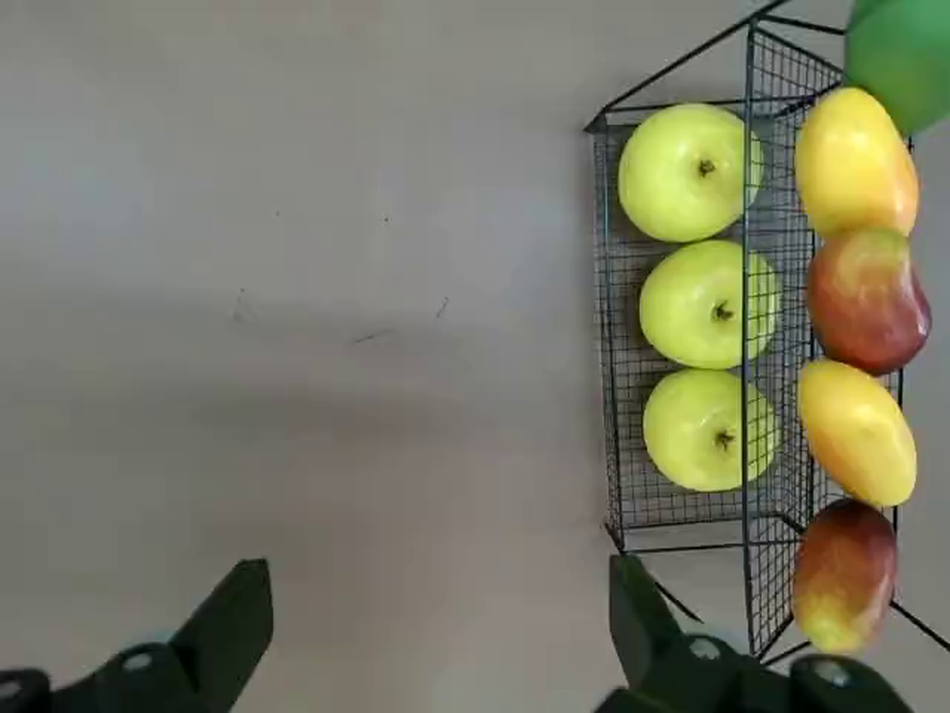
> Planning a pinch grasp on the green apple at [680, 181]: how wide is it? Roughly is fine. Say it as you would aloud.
nine centimetres
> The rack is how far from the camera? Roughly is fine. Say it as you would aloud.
fifty-two centimetres
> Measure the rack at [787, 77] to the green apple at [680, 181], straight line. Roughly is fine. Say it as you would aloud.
nineteen centimetres
